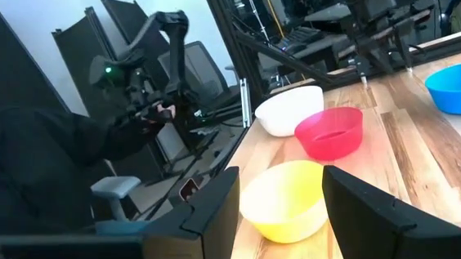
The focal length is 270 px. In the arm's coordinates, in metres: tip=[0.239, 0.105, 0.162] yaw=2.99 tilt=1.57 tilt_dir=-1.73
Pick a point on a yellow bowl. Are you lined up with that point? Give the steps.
Yellow bowl: pixel (283, 206)
Where the gripper would land if lowered straight down: below the picture
Gap right in the picture ≈ -0.047 m
Gap up in the picture ≈ 0.226 m
Picture right, in the arm's axes = (cos(yaw), sin(yaw)) = (cos(2.99), sin(2.99)) = (-0.989, 0.151)
Picture up, in the arm's axes = (-sin(yaw), cos(yaw)) = (-0.151, -0.989)
Move = gap right × picture right + gap up × picture up = -0.047 × (-0.989, 0.151) + 0.226 × (-0.151, -0.989) = (0.012, -0.231) m
New position = tip + move = (0.239, 0.105) + (0.012, -0.231) = (0.251, -0.126) m
Distance to move = √(0.012² + (-0.231)²) = 0.231 m
Lined up (within 0.02 m)? 0.231 ≥ 0.02, so no
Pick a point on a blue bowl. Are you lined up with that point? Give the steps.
Blue bowl: pixel (459, 98)
Where the gripper would land if lowered straight down: below the picture
Gap right in the picture ≈ 0.252 m
Gap up in the picture ≈ 0.287 m
Picture right, in the arm's axes = (cos(yaw), sin(yaw)) = (cos(2.99), sin(2.99)) = (-0.989, 0.151)
Picture up, in the arm's axes = (-sin(yaw), cos(yaw)) = (-0.151, -0.989)
Move = gap right × picture right + gap up × picture up = 0.252 × (-0.989, 0.151) + 0.287 × (-0.151, -0.989) = (-0.293, -0.246) m
New position = tip + move = (0.239, 0.105) + (-0.293, -0.246) = (-0.054, -0.141) m
Distance to move = √((-0.293)² + (-0.246)²) = 0.383 m
Lined up (within 0.02 m)? 0.383 ≥ 0.02, so no
